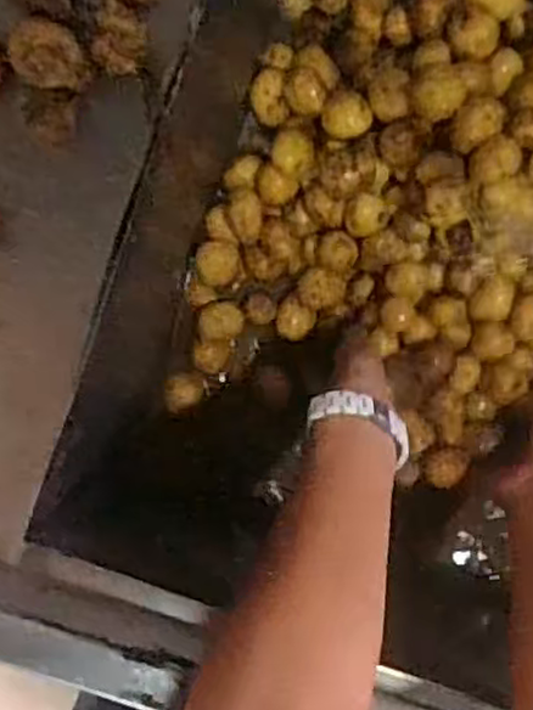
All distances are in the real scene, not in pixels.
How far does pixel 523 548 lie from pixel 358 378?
0.13 metres

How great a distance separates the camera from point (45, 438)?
376mm

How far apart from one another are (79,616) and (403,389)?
256 mm

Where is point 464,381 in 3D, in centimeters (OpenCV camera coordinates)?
(12.9, 1.8, 53.3)

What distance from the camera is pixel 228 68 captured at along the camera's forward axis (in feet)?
1.93

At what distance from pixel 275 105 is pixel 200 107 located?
5.5cm

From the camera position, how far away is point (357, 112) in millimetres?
521

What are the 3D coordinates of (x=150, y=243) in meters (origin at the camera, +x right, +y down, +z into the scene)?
(-0.075, -0.070, 0.574)

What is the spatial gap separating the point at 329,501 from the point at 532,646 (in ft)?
0.38

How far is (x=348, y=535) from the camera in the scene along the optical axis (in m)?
0.37

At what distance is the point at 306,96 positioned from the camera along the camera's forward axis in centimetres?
53.6

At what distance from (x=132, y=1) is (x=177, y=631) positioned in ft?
0.89

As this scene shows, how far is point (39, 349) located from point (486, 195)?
0.28 metres

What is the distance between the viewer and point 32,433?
37.5cm

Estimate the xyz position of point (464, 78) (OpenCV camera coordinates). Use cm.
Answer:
(11.8, -16.0, 50.6)

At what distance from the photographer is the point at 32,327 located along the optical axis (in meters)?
0.38

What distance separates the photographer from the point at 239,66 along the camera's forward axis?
59.1 cm

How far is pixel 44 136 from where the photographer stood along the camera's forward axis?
1.216 feet
